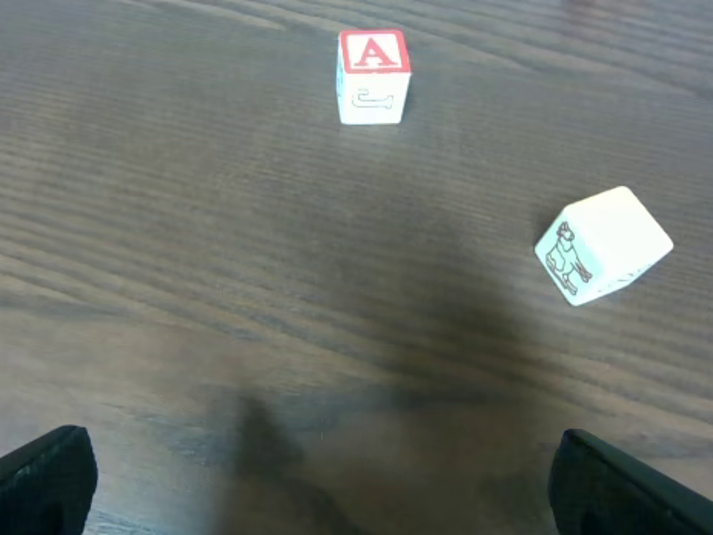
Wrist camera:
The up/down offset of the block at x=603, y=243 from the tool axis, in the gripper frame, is 0.5 cm up.
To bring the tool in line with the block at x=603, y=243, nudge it right.
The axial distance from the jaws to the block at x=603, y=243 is 9.4 cm.
